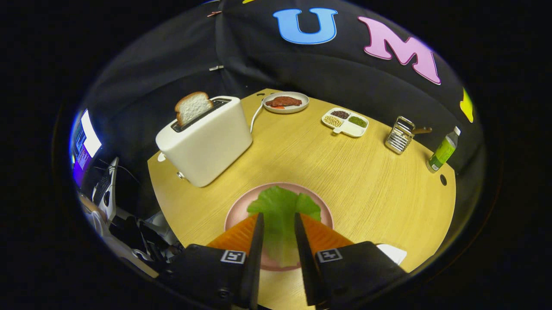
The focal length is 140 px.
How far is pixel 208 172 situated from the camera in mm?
302

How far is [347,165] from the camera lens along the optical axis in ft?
1.087

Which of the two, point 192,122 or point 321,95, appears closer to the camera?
point 192,122

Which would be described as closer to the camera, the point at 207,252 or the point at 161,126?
the point at 207,252

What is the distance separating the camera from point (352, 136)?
397 mm

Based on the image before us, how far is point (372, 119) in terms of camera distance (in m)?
0.464

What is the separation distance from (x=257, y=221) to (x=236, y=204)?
13.7 centimetres

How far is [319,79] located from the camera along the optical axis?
53.4 centimetres

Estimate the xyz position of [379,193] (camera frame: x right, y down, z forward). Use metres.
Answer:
(0.236, 0.089, 0.268)

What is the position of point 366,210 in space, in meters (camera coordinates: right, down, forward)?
(0.186, 0.123, 0.247)

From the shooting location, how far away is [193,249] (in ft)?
0.194

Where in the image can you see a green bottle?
(443, 150)

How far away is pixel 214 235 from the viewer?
0.238m

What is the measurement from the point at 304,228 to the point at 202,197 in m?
0.288

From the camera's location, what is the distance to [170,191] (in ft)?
1.047

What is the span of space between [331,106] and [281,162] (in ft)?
1.289

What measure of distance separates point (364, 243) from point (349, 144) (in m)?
0.369

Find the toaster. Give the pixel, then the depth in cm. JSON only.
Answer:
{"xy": [205, 141], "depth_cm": 25.7}

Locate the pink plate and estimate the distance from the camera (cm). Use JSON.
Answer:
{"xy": [236, 211], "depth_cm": 24.7}

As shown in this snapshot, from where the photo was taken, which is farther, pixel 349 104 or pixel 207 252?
pixel 349 104

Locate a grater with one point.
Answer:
(400, 134)

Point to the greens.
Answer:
(280, 206)
